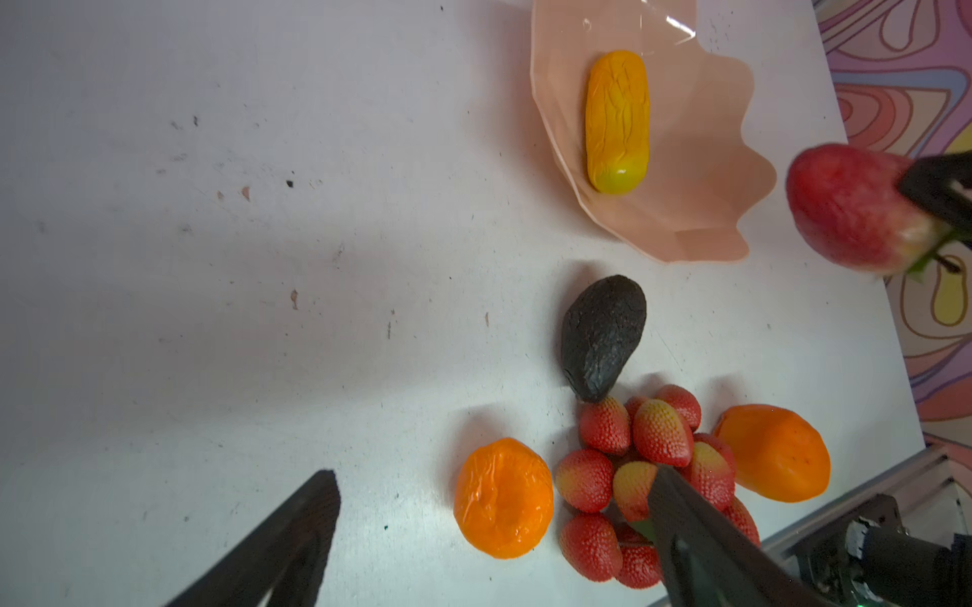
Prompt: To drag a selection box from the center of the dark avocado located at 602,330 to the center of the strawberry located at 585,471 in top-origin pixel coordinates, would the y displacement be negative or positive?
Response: positive

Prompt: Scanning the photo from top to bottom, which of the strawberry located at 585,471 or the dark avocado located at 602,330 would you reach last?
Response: the strawberry

